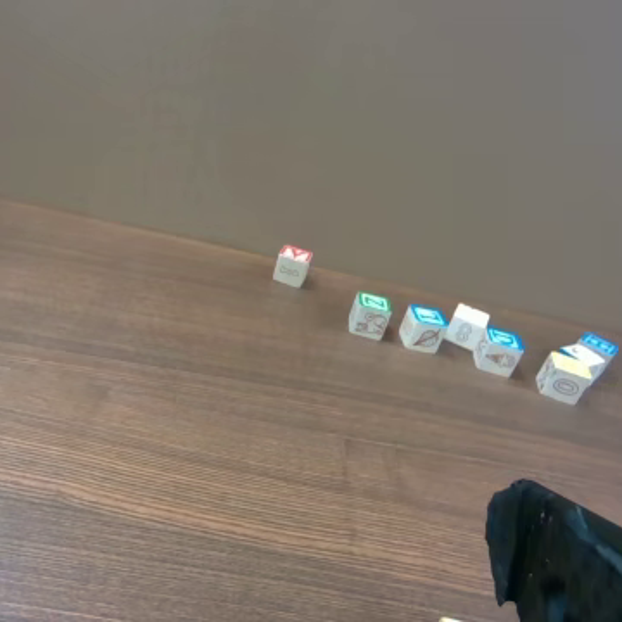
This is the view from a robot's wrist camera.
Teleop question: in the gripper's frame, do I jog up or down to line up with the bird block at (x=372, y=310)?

down

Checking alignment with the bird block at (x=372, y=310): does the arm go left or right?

right

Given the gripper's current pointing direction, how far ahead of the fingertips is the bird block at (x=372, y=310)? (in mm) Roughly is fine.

380

